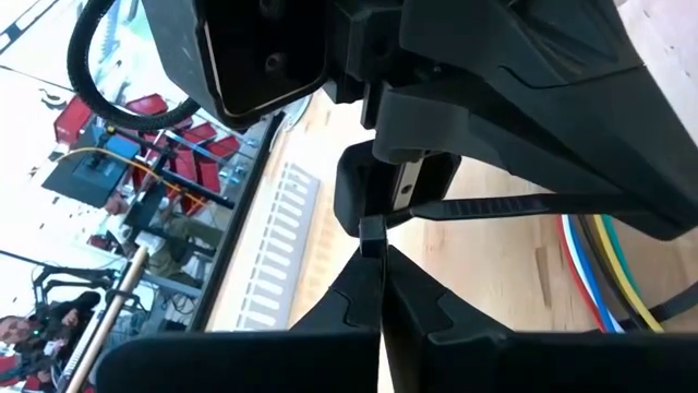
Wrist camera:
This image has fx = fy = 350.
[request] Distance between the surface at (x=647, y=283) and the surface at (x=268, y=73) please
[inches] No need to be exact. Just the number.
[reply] 6
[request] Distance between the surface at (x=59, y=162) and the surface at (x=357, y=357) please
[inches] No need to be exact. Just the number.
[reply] 121
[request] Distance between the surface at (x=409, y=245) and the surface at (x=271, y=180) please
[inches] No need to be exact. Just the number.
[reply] 15
